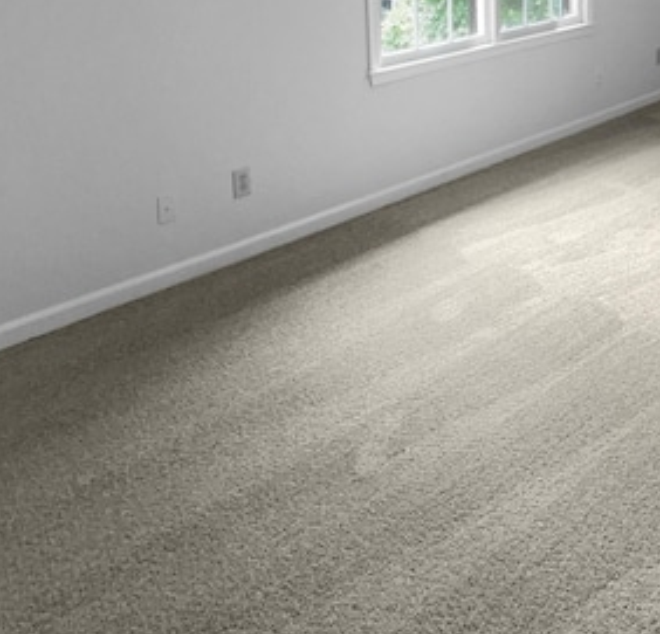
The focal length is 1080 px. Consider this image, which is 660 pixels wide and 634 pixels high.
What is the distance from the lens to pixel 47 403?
3.91m

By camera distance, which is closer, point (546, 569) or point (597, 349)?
point (546, 569)

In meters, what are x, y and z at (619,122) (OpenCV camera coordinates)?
(1.96, -1.32, 7.11)

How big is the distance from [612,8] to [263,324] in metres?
3.92

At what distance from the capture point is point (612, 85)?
7.15 metres

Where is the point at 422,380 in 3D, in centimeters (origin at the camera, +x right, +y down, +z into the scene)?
(33, 22, 384)

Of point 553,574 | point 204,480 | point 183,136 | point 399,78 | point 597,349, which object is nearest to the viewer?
point 553,574

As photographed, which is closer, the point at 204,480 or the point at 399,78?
the point at 204,480

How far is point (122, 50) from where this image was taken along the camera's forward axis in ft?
14.5

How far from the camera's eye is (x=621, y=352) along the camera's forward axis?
3907 millimetres

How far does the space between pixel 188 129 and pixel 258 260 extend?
707mm

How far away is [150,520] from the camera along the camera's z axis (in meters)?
3.17

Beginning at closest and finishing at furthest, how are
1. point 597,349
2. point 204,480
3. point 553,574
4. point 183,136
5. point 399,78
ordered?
point 553,574 < point 204,480 < point 597,349 < point 183,136 < point 399,78

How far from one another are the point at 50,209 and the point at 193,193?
68cm

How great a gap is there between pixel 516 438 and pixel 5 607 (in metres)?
1.51

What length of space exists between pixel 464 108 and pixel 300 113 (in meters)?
1.26

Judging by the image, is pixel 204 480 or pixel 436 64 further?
pixel 436 64

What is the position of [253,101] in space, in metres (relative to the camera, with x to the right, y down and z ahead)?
(-0.33, -0.98, 4.96)

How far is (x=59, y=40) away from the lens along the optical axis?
4.22 meters

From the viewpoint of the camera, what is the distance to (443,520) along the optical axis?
3025mm

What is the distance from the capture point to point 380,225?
544cm

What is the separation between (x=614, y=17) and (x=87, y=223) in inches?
162

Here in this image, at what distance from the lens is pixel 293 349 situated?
13.7 ft
